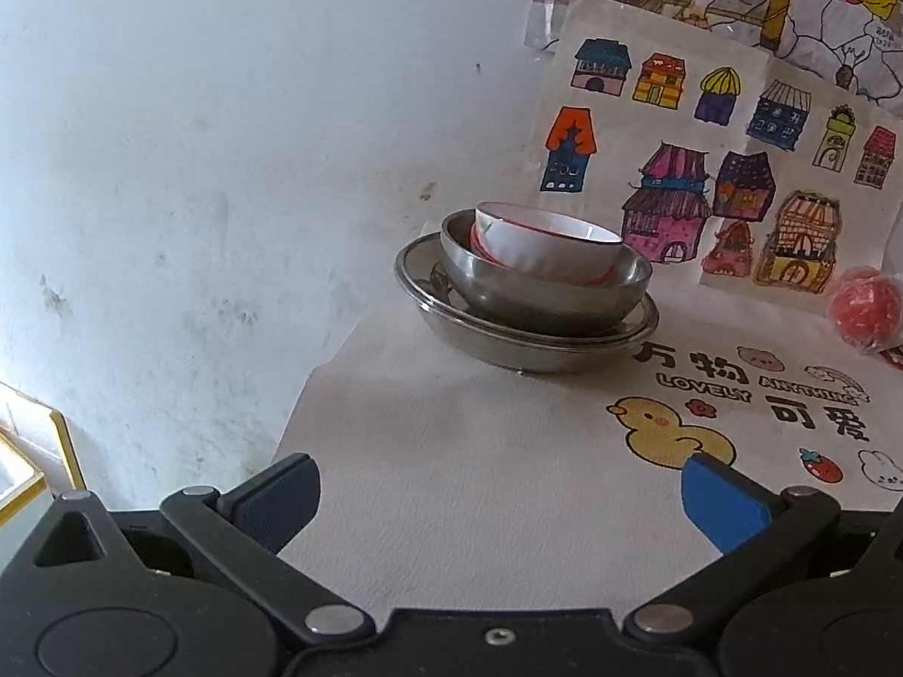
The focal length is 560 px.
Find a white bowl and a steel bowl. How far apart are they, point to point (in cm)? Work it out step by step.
White bowl: pixel (546, 244), depth ~ 28.9 cm
Steel bowl: pixel (513, 298), depth ~ 29.3 cm
Difference across the image ~ 3.3 cm
Depth difference = 29.3 - 28.9 = 0.4 cm
Total distance = sqrt(difference across the image**2 + depth difference**2) = sqrt(3.3**2 + 0.4**2) = 3.3 cm
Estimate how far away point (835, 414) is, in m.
0.329
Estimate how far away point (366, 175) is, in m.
0.508
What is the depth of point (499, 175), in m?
0.495
